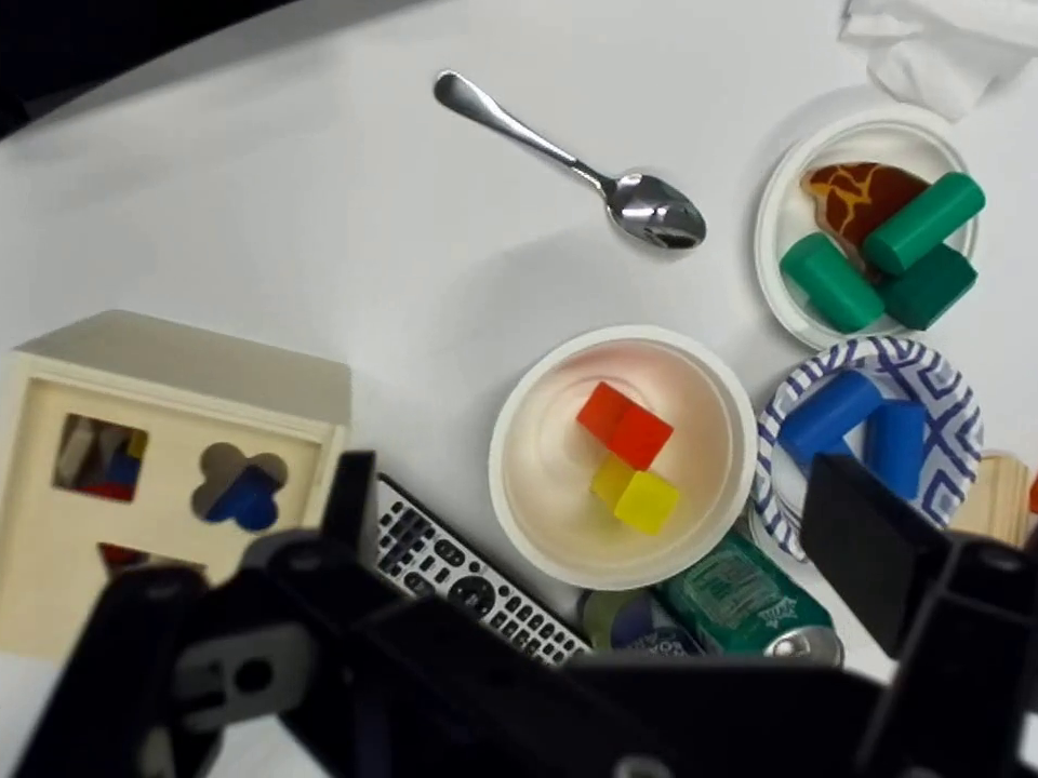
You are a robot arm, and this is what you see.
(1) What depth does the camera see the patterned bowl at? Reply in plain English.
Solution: The camera's distance to the patterned bowl comes out to 476 millimeters.
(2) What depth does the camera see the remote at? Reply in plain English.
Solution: The camera's distance to the remote comes out to 494 millimeters.
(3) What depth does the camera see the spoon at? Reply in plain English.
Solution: The camera's distance to the spoon comes out to 454 millimeters.
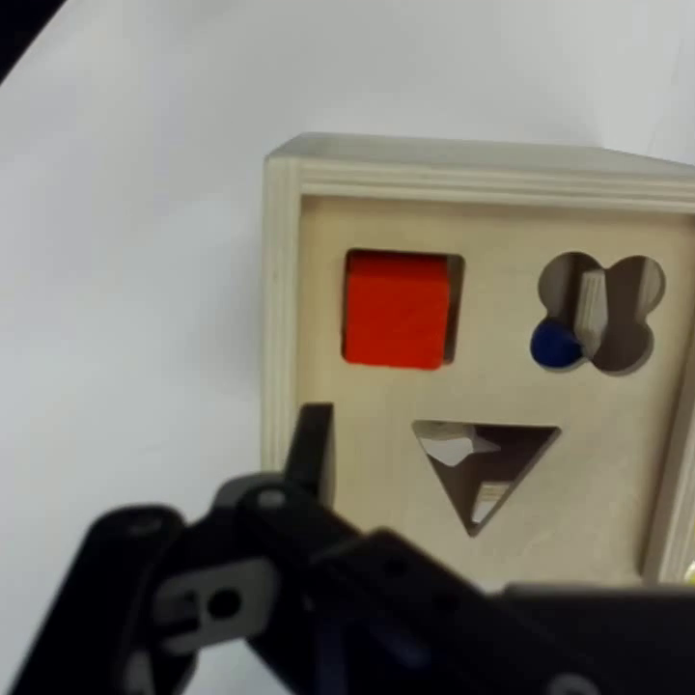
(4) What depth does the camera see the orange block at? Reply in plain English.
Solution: The camera's distance to the orange block comes out to 203 millimeters.
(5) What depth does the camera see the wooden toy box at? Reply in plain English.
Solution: The camera's distance to the wooden toy box comes out to 221 millimeters.
